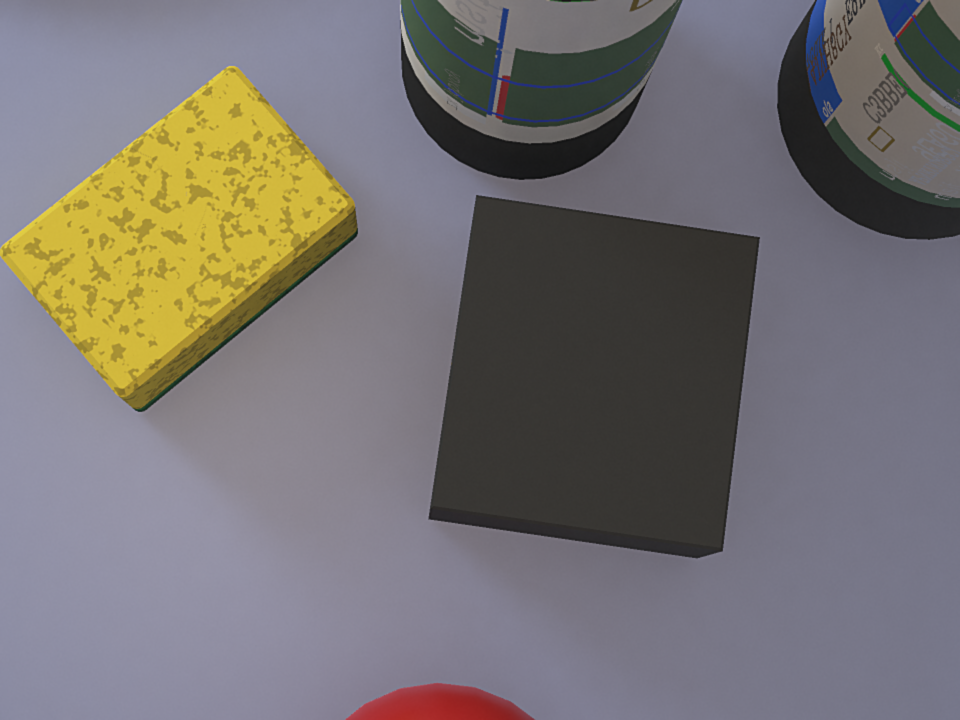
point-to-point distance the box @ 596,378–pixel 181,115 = 140 mm.
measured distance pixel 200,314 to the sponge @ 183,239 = 22 mm.
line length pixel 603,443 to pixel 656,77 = 130 mm.
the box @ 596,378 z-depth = 477 mm.
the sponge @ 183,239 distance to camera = 487 mm.
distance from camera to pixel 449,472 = 471 mm.
